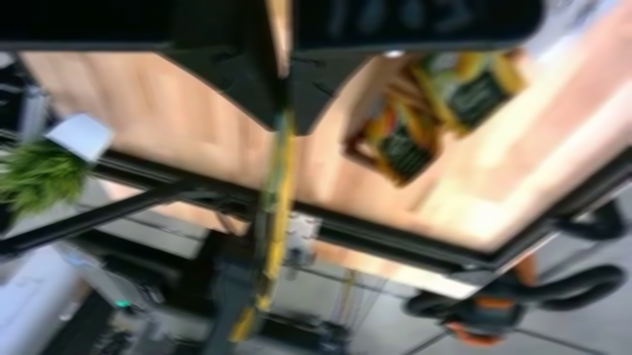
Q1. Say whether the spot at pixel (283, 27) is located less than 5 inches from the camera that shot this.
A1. no

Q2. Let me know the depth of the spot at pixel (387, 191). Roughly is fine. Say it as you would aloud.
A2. eighteen inches

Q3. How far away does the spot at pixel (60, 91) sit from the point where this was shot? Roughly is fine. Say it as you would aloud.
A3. eighteen inches

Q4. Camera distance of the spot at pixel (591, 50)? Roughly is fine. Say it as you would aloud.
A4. ten inches

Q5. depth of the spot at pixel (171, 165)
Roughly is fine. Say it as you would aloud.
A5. twenty-one inches

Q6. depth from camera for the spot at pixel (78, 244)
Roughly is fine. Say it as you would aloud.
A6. thirty inches

